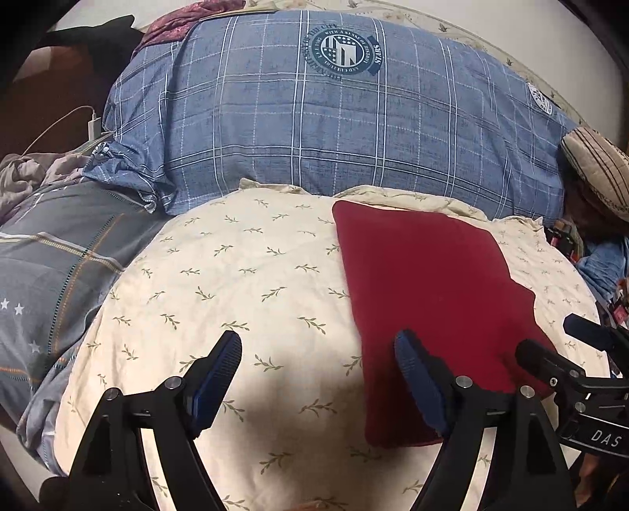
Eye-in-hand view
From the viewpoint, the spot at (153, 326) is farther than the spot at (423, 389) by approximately 9.6 centimeters.
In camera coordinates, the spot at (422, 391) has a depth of 8.0 centimeters.
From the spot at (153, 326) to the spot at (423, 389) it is 20.9 centimeters.
